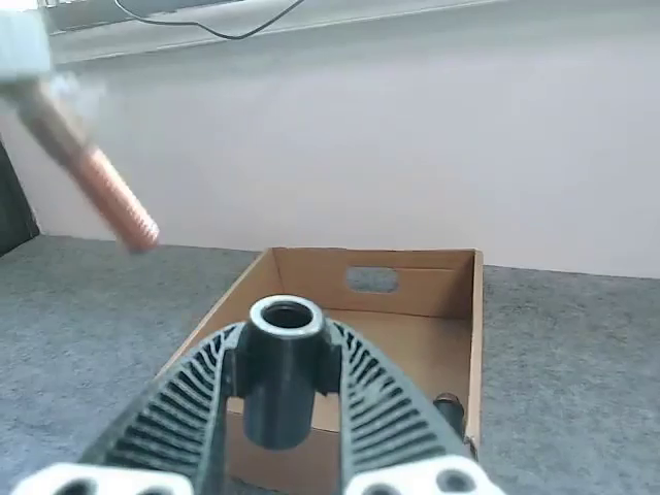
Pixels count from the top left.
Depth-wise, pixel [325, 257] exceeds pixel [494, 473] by 147mm.
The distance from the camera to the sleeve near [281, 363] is 111mm.
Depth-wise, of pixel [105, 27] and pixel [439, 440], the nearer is pixel [439, 440].
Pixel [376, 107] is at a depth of 438mm.
